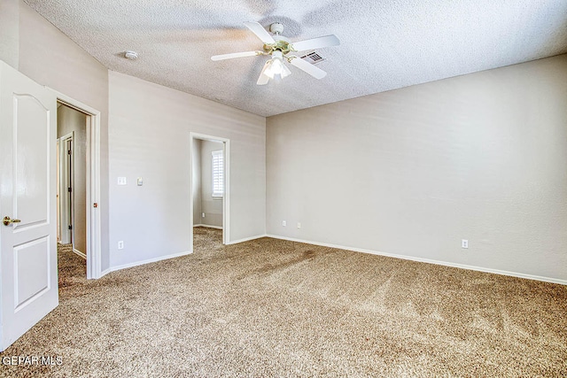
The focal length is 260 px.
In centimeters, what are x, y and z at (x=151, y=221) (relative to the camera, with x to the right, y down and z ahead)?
(-197, 49, 394)

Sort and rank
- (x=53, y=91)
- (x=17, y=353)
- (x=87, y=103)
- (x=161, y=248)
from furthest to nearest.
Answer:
1. (x=161, y=248)
2. (x=87, y=103)
3. (x=53, y=91)
4. (x=17, y=353)

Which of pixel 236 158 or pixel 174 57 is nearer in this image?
pixel 174 57

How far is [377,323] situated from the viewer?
2.22 meters

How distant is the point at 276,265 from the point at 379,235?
6.01 ft

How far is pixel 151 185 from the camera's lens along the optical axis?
3936mm

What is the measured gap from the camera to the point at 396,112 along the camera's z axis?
14.0ft

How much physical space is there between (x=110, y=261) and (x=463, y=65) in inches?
208

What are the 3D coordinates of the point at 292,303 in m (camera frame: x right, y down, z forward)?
(0.09, 1.12, 2.60)

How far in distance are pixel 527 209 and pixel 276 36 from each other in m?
3.64

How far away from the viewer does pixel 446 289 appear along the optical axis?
2.94 m

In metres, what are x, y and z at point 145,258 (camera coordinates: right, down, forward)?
(-2.02, 1.01, 3.88)

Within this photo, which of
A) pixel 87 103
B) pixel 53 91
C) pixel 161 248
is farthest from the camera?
pixel 161 248

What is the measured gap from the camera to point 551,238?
125 inches

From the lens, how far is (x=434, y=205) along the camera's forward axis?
3.94 metres

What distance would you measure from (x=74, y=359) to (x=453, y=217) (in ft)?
14.4

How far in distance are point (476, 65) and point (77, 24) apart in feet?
14.9

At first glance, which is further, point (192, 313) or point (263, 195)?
point (263, 195)

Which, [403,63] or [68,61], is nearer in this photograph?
[68,61]

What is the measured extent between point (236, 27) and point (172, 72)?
1422mm

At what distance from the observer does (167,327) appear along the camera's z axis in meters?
2.14

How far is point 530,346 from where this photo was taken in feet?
6.25

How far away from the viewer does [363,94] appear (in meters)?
4.47
